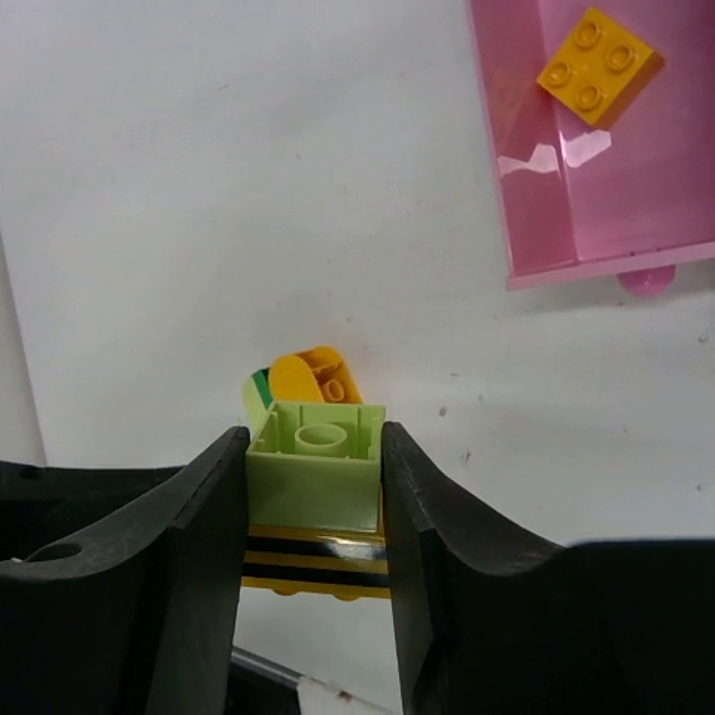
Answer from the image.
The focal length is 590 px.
**Where in the image do you see a pink bin, and how far from the camera (in cm)?**
column 633, row 209, 24cm

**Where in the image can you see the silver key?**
I can't see the silver key here.

**Where in the image do you see the table, and how far from the camera (in cm)?**
column 233, row 180, 39cm

